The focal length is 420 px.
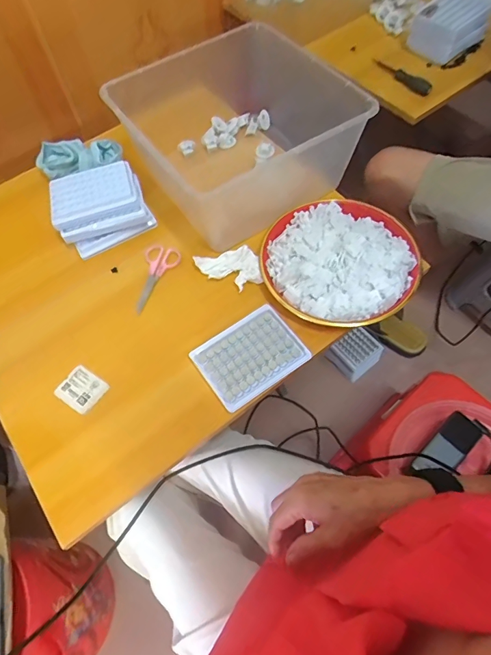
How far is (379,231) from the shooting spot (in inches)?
24.68

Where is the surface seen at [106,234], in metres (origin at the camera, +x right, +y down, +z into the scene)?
(-0.214, -0.144, 0.645)

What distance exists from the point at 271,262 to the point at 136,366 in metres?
0.239

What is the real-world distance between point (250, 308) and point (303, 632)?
414mm

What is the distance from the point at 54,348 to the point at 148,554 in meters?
0.304

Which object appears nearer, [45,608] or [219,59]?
[45,608]

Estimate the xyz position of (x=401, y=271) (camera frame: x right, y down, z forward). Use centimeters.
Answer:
(21.8, -7.9, 58.4)

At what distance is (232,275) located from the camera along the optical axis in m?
0.613

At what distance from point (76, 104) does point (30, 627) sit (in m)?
0.959

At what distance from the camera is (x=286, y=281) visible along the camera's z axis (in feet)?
1.920

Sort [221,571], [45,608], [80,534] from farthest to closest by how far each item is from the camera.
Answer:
[45,608]
[221,571]
[80,534]

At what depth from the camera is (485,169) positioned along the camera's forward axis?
782 millimetres

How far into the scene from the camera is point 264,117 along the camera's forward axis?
0.742 meters

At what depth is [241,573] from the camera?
55.1 centimetres

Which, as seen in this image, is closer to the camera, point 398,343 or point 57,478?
point 57,478

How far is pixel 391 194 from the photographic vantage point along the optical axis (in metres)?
0.820

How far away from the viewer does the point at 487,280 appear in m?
1.008

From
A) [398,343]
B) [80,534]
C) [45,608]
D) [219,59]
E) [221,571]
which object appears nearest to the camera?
[80,534]

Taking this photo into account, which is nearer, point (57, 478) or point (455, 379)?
point (57, 478)

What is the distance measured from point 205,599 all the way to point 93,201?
565 millimetres

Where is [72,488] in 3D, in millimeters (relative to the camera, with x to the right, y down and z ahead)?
(-207, 194, 503)

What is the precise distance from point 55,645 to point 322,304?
24.63 inches

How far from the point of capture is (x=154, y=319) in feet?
1.940
